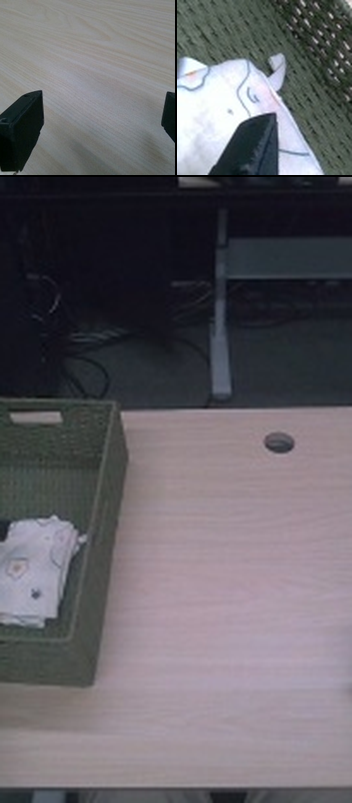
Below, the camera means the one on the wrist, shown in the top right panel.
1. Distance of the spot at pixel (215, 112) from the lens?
Roughly 227 mm
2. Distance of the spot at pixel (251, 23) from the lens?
Roughly 293 mm
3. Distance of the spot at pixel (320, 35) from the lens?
Roughly 264 mm
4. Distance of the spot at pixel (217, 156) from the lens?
Roughly 216 mm
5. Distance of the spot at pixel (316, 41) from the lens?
Roughly 271 mm
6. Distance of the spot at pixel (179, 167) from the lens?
Roughly 209 mm
